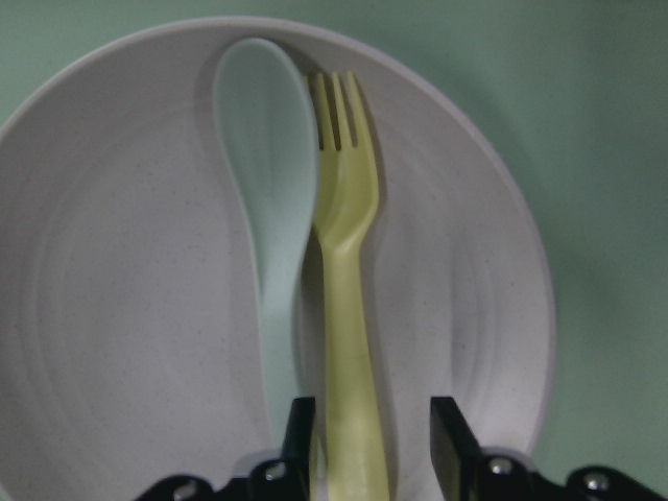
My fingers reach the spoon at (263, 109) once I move 37 mm left, 105 mm up and 14 mm forward.
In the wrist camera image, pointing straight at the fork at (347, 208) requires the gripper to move up.
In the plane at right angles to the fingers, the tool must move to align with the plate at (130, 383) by 90 mm left and 5 mm up.
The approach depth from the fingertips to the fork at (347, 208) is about 11 mm.
